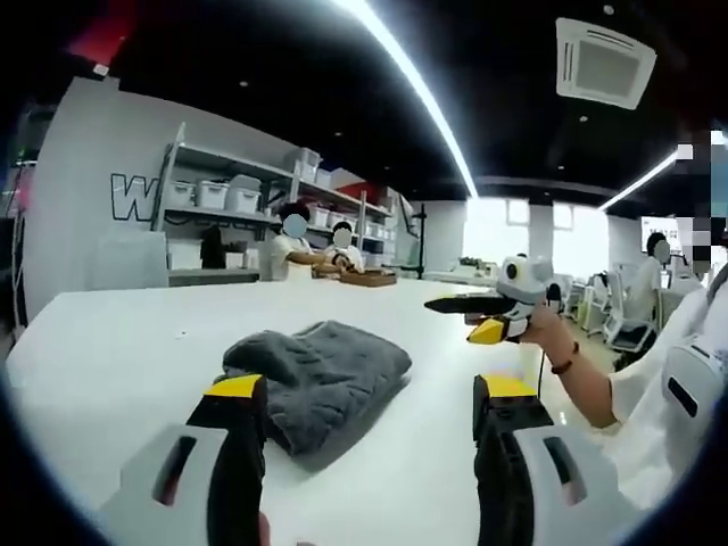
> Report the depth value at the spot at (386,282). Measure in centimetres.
Depth: 152.4 centimetres.
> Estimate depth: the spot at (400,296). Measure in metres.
Maybe 1.146 metres.
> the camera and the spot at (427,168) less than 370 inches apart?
yes
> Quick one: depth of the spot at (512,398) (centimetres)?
7.7 centimetres, roughly.
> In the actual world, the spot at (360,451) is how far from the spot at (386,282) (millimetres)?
Looks like 1346 millimetres.
